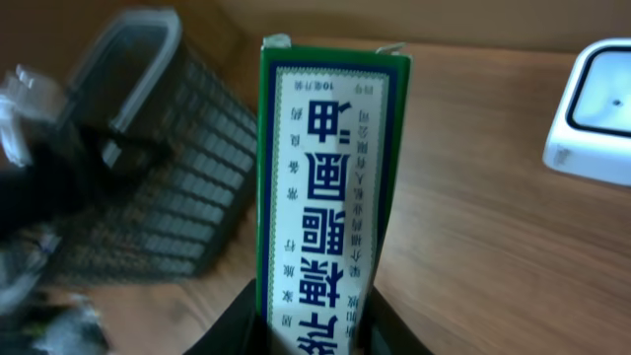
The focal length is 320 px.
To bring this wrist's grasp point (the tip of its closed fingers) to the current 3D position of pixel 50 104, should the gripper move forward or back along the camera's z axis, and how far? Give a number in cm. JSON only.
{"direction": "forward", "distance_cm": 18.9}

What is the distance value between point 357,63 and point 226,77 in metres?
0.813

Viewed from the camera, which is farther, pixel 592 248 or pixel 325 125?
pixel 592 248

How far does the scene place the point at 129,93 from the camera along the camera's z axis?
0.607m

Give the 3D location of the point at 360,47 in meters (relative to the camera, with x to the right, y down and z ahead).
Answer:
(0.092, -0.248, 0.615)

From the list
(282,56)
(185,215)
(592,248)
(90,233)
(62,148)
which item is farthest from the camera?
(185,215)

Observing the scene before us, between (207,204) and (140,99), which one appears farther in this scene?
(207,204)

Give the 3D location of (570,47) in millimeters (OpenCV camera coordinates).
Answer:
(335, -167, 410)

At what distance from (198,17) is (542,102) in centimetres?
73.1

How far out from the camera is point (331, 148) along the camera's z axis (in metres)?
0.070

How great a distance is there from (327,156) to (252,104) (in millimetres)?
679

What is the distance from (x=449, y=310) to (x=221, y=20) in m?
0.799

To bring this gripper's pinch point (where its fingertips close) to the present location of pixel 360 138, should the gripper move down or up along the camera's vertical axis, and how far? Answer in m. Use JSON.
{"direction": "up", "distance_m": 0.043}

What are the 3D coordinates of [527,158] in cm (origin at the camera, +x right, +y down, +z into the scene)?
(26.8, -2.3, 39.4)

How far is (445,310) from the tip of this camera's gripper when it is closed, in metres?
0.351

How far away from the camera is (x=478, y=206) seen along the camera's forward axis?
403mm

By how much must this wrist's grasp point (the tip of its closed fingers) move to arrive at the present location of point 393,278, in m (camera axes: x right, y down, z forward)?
(0.109, 0.101, 0.330)

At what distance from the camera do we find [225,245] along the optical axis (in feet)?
1.980

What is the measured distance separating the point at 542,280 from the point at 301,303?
1.246 ft

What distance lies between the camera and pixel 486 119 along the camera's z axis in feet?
1.435

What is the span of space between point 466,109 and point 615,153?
183 millimetres

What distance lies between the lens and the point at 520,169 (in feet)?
1.296

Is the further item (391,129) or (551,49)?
(551,49)

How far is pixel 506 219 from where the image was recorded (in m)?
0.383

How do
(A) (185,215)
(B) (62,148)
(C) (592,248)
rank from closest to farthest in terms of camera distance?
(B) (62,148) < (C) (592,248) < (A) (185,215)

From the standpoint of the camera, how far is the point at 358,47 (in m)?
0.618

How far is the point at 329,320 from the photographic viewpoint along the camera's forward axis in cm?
7.3
